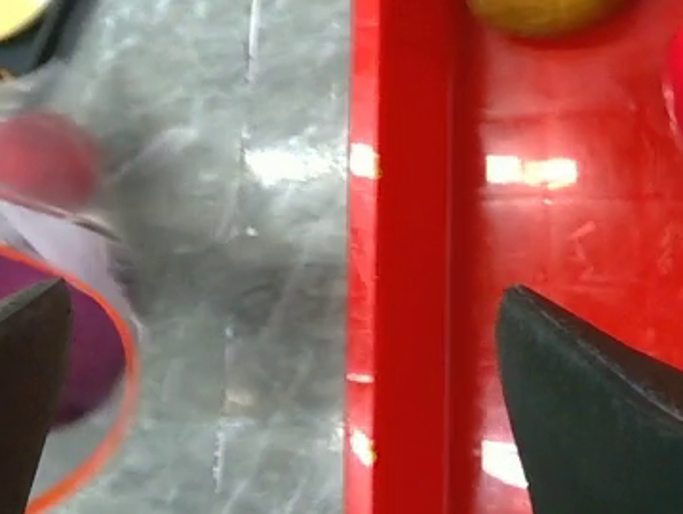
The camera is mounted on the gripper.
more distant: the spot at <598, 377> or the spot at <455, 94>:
the spot at <455, 94>
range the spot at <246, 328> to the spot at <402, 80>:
17.3 cm
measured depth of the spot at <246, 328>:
41.7 cm
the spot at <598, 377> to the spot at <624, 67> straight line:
26.8 cm
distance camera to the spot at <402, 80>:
31.4 cm
